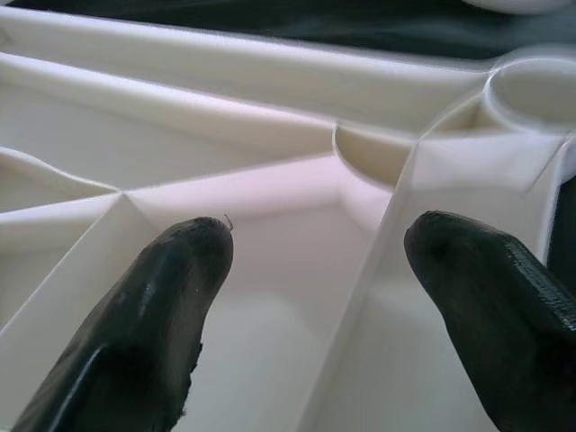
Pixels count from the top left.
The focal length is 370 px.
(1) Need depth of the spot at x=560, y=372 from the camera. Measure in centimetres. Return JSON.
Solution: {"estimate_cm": 5.5}
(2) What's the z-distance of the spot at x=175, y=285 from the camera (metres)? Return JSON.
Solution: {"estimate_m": 0.067}
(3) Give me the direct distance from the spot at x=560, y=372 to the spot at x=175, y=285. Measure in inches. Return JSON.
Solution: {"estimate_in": 2.5}
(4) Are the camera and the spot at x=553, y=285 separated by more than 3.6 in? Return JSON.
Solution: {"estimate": false}
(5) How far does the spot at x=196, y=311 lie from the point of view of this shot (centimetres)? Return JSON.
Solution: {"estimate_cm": 7.7}
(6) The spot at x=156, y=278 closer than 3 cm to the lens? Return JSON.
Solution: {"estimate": false}
